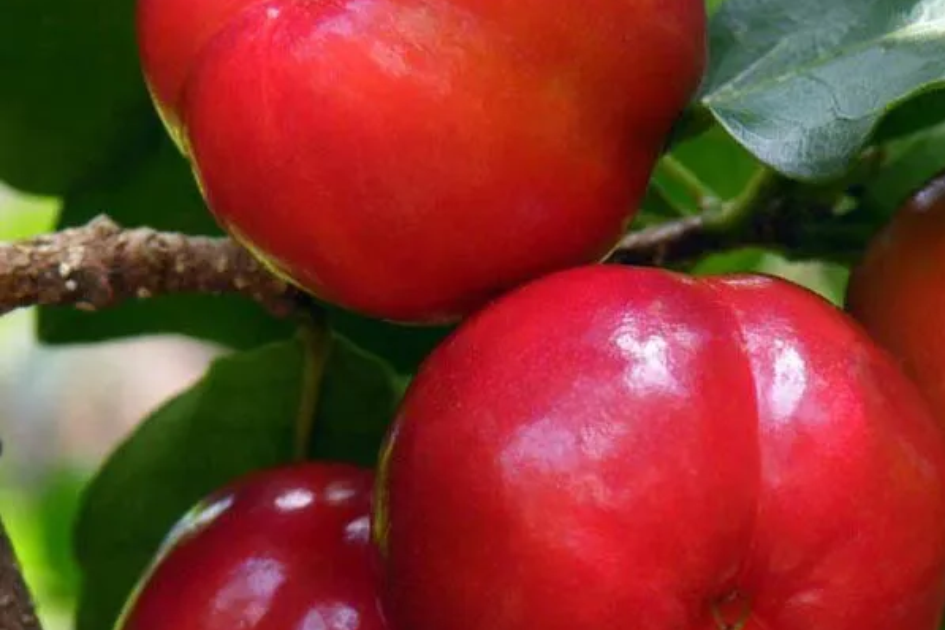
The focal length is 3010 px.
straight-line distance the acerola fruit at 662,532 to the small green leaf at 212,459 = 4 cm
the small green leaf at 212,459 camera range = 15 cm
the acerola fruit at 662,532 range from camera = 11 cm
